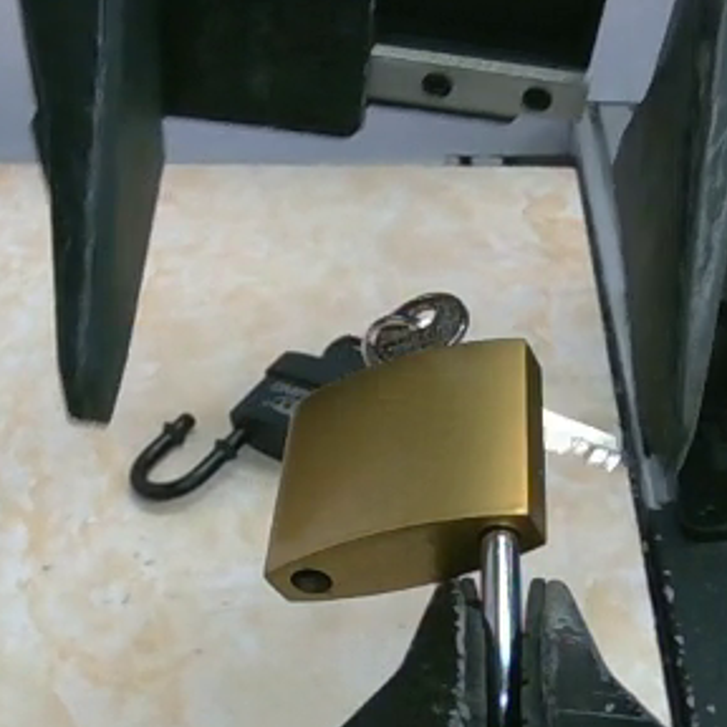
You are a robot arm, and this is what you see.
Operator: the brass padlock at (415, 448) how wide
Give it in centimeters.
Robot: 3.7 centimetres wide.
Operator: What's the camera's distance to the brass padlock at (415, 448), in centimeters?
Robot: I'd estimate 13.8 centimetres.
